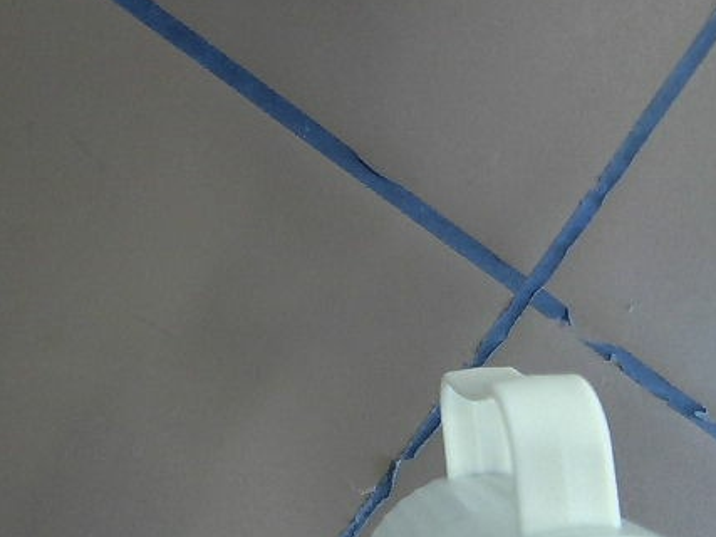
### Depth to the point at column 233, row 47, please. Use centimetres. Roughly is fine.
35

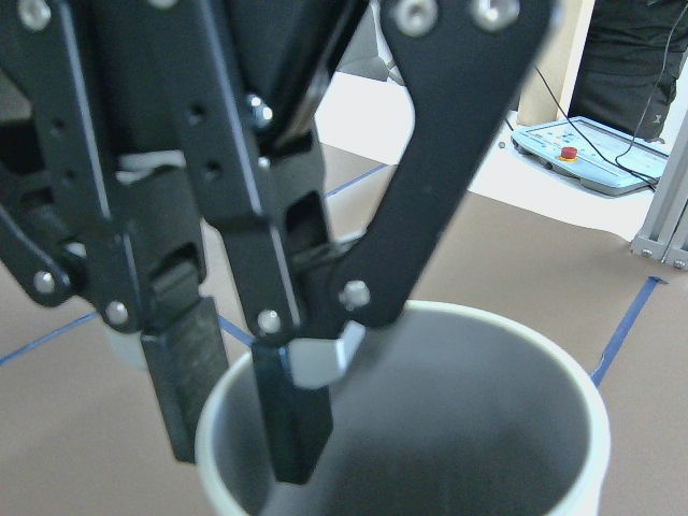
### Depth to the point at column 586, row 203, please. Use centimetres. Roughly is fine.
88

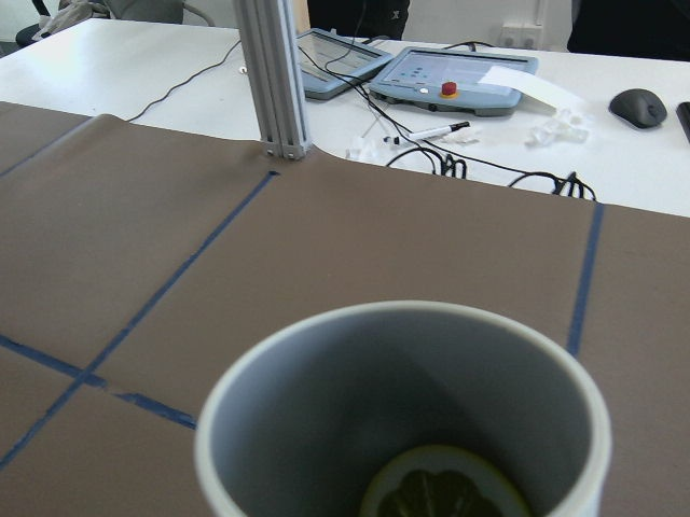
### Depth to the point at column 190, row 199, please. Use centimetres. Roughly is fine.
65

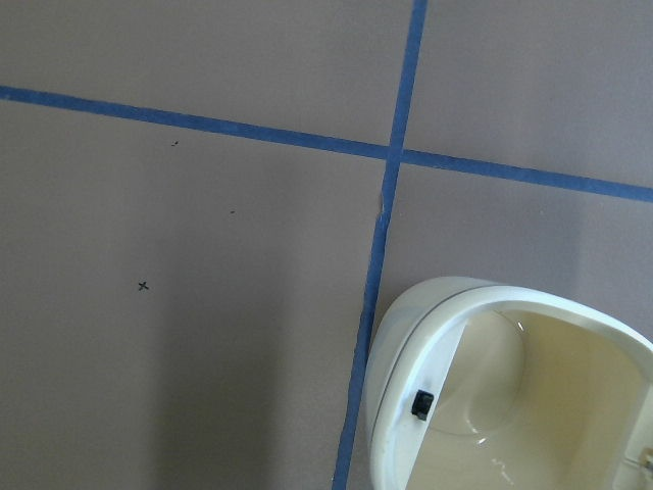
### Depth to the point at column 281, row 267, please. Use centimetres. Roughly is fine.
35

